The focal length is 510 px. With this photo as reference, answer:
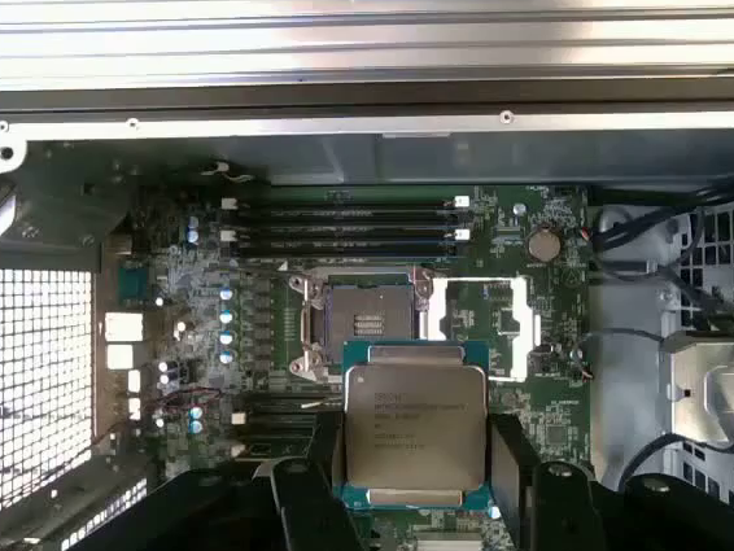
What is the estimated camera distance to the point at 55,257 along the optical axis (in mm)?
272

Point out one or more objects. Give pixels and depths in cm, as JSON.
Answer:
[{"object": "cpu cover", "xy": [485, 327], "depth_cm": 33.1}]

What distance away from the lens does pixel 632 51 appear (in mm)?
338

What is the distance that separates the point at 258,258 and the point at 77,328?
0.11 meters

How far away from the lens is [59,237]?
0.26m

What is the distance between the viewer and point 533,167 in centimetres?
28.3

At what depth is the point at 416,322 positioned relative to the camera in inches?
12.88

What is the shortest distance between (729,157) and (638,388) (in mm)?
163

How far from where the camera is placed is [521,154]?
0.818ft

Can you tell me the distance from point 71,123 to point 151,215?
158 millimetres

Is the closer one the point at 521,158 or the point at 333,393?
the point at 521,158

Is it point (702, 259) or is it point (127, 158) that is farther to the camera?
point (702, 259)

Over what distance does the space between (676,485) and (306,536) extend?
0.246 feet

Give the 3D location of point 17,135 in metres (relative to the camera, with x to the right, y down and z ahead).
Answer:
(-0.132, -0.053, 0.194)

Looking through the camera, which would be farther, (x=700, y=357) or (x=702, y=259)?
(x=702, y=259)

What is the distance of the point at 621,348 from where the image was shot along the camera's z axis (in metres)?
0.34

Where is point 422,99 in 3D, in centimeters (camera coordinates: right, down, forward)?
(2.0, -6.3, 18.2)

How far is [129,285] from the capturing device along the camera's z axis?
334mm
